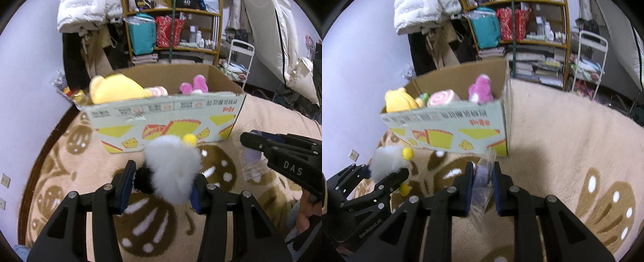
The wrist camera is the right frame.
Input: What's the depth to the pink swirl roll cushion at x=442, y=98 in centimeters? No need to be exact. Spell it out.
Output: Twenty-five centimetres.
Input: What is the distance between the camera and the cream shag rug at x=564, y=145 in centimeters? No need to be exact. Spell it out.
Output: Nineteen centimetres.
Input: How far apart are the pink swirl roll cushion at x=442, y=98 and the cream shag rug at x=564, y=145 in real space, point to point in centimeters? No need to be exact. Spell it out.
Output: Twenty-six centimetres.
Input: How much distance separates the camera from the spot at x=405, y=45 in centimeters? No need to be exact. Spell it out.
Output: Seventy-four centimetres.
Input: Not the pixel distance, the real one: how far is the spot at x=419, y=59 from the spot at x=467, y=198 in centimeters? No need to be exact. Spell it out.
Output: One hundred two centimetres.
Input: I'd like to know which is nearer the camera: the spot at x=535, y=37 or the spot at x=558, y=184.
Output: The spot at x=558, y=184.
Input: The spot at x=467, y=198 — depth in centimeters? No need to be exact. Spell it out.
Output: Seven centimetres.
Input: Give me the range from the camera to the spot at x=419, y=59. (Unit: centimeters) No need to be exact. Spell it out.
Output: Seventy-three centimetres.
